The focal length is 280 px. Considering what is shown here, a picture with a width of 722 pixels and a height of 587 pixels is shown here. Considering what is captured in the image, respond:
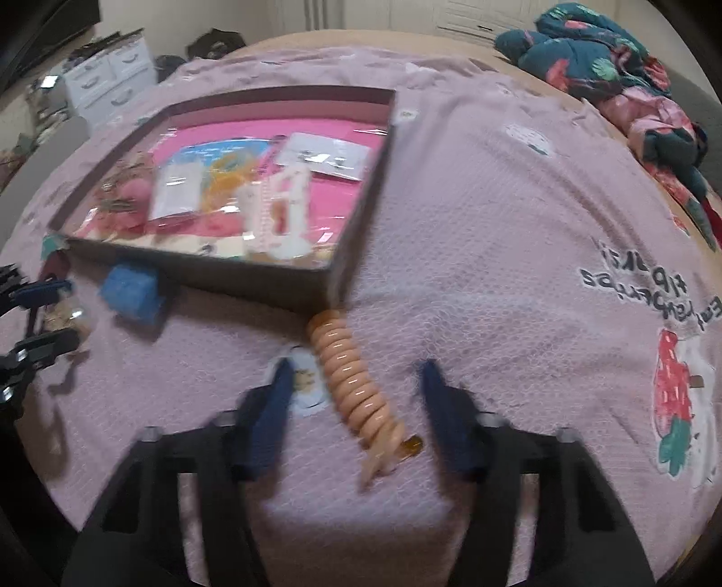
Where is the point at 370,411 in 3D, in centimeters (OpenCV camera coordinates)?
(0.5, 4.1, 9.4)

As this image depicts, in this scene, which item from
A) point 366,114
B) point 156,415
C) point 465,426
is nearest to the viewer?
point 465,426

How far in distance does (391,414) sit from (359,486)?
1.26 inches

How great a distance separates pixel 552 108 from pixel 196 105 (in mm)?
538

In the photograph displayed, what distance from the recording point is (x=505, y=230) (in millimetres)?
154

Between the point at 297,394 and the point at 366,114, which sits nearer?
the point at 297,394

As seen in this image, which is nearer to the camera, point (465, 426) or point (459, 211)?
point (465, 426)

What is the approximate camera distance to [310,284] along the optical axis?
10.7 centimetres

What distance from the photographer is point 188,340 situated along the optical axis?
0.398ft

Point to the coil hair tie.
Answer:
[355,384]

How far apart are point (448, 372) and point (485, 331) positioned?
0.028 meters

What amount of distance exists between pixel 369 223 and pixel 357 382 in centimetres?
9.5

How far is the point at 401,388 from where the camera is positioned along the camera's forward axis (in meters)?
0.109

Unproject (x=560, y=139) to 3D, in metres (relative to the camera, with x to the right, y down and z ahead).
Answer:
(0.246, -0.191, 0.226)

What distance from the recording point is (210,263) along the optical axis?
106 mm

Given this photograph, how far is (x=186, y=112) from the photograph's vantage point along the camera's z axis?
245 millimetres

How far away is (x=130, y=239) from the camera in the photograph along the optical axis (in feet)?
0.516

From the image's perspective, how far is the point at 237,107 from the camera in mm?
242
